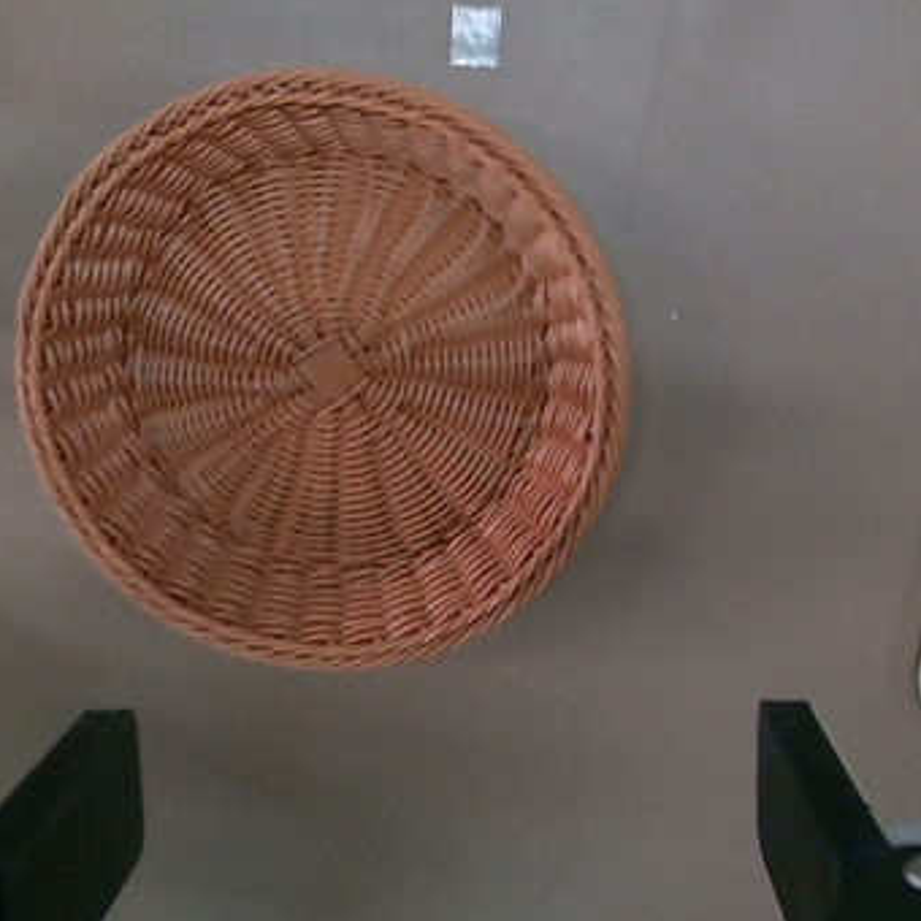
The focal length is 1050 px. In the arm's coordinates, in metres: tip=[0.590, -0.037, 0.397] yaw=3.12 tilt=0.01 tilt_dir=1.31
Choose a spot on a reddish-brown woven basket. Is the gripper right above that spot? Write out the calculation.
Reddish-brown woven basket: at (323, 331)
Spot straight below the gripper: (494, 305)
Offset right in the image: about -0.088 m
Offset up in the image: about -0.013 m
Image right, in the arm's axes = (cos(yaw), sin(yaw)) = (cos(3.12), sin(3.12)) = (-1.000, 0.022)
Image up, in the arm's axes = (-sin(yaw), cos(yaw)) = (-0.022, -1.000)
Move = offset right * image right + offset up * image up = -0.088 * (-1.000, 0.022) + (-0.013) * (-0.022, -1.000) = (0.088, 0.011) m
New position = tip + move = (0.590, -0.037) + (0.088, 0.011) = (0.678, -0.026) m
Length of the move = sqrt(0.088^2 + 0.011^2) = 0.089 m
Lined up (within 0.02 m)? 0.089 >= 0.02, so no
